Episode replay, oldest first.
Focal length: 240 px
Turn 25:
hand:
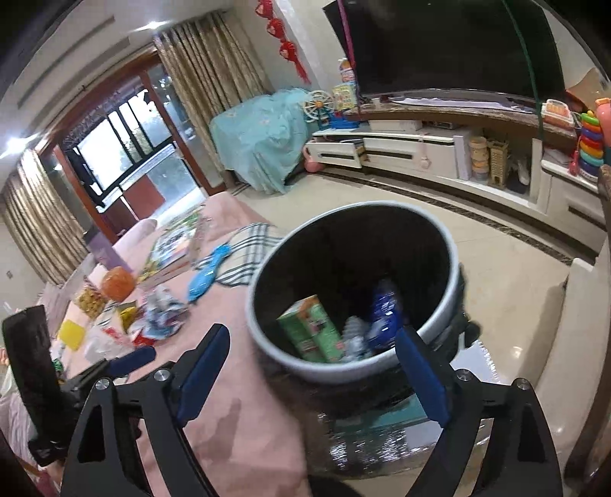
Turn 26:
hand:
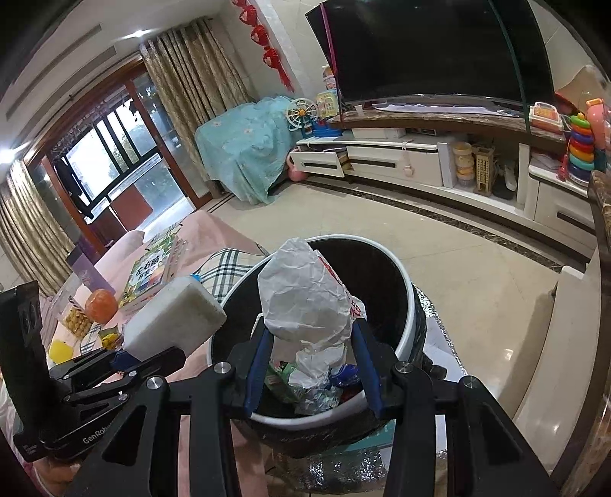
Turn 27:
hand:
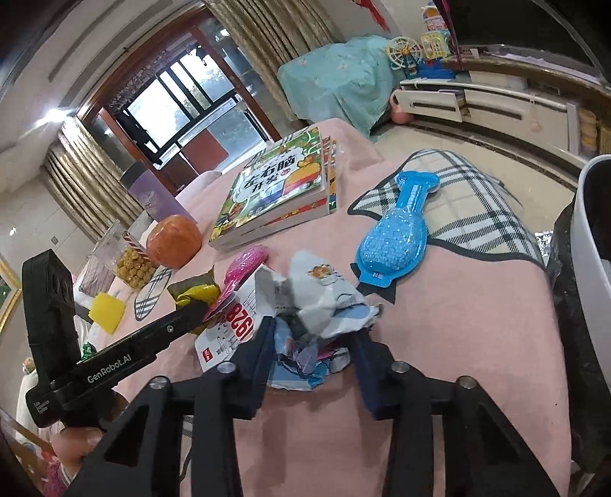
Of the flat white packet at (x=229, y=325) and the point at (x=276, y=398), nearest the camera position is the point at (x=276, y=398).
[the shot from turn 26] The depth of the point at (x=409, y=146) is 0.91 metres.
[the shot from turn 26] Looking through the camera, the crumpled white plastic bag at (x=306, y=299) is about 0.11 metres away.
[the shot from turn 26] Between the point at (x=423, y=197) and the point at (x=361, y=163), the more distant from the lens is the point at (x=361, y=163).
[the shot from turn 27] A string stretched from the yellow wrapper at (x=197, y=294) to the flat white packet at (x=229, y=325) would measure 0.04 metres.
